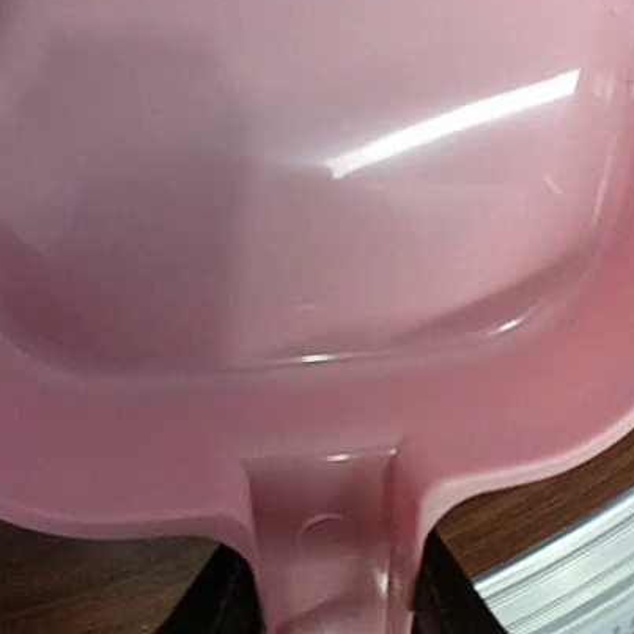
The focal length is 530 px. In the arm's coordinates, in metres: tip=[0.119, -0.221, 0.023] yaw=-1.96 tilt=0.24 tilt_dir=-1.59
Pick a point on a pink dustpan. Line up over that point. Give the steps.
Pink dustpan: pixel (274, 217)
Where the gripper would land: (333, 547)
Error right in the picture ≈ -0.007 m
Error up in the picture ≈ 0.061 m
Picture right, in the arm's axes = (cos(yaw), sin(yaw)) = (cos(-1.96), sin(-1.96)) = (-0.379, -0.925)
Picture up, in the arm's axes = (-sin(yaw), cos(yaw)) = (0.925, -0.379)
Move = error right * picture right + error up * picture up = -0.007 * (-0.379, -0.925) + 0.061 * (0.925, -0.379) = (0.059, -0.017) m
Goal = tip + move = (0.119, -0.221) + (0.059, -0.017) = (0.178, -0.238) m
Length of the move = sqrt(0.059^2 + (-0.017)^2) = 0.061 m
Lined up before the move (within 0.02 m)? 0.061 >= 0.02, so no
